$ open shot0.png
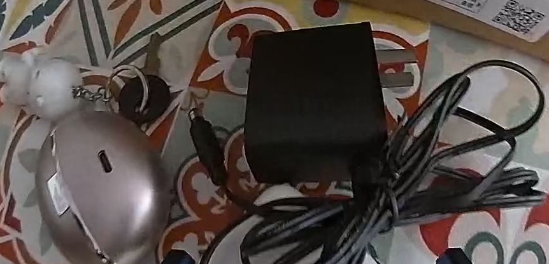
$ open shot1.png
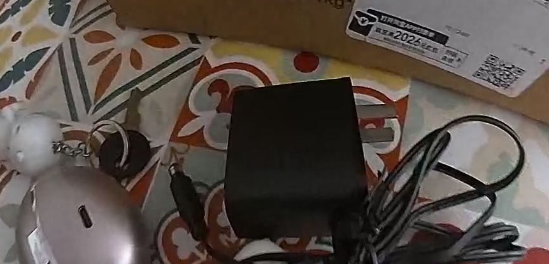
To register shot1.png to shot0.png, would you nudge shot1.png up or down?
up
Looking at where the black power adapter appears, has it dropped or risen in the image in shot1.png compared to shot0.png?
dropped
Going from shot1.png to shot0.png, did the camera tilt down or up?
down
